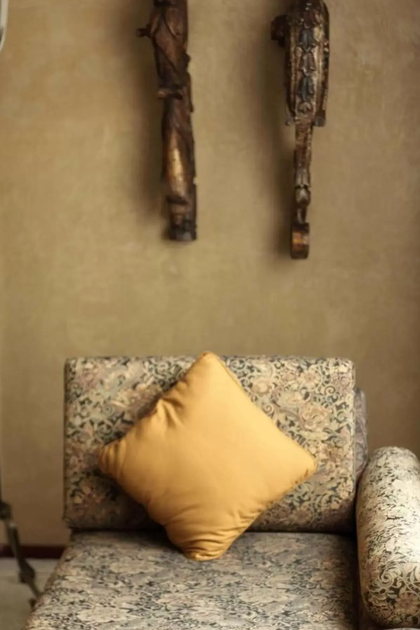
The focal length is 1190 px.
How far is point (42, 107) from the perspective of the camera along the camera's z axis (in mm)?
3875

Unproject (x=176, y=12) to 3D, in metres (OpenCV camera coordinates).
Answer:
(-0.10, -0.91, 3.65)

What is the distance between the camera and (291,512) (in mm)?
3085

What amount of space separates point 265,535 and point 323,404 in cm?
38

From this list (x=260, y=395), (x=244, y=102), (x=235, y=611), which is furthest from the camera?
(x=244, y=102)

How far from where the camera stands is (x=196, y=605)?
264 centimetres

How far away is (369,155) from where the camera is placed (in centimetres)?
380

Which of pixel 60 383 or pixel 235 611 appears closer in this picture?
pixel 235 611

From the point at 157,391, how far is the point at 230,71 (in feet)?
3.89

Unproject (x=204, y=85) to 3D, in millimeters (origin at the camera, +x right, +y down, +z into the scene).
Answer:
(-20, -723, 3799)

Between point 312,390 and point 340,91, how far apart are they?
110cm

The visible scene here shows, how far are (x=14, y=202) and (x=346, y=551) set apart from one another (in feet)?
5.46

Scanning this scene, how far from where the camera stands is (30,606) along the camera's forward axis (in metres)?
3.67

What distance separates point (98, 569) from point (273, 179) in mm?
1506

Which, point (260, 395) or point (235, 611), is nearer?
point (235, 611)

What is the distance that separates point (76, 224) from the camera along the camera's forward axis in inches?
154

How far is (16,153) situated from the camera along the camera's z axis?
390 centimetres

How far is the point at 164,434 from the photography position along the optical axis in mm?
2950

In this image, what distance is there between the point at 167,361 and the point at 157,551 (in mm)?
521

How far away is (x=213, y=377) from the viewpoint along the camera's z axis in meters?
3.03

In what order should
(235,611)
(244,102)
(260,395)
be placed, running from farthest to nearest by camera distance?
(244,102) → (260,395) → (235,611)

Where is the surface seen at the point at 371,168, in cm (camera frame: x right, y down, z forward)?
(51, -46, 381)
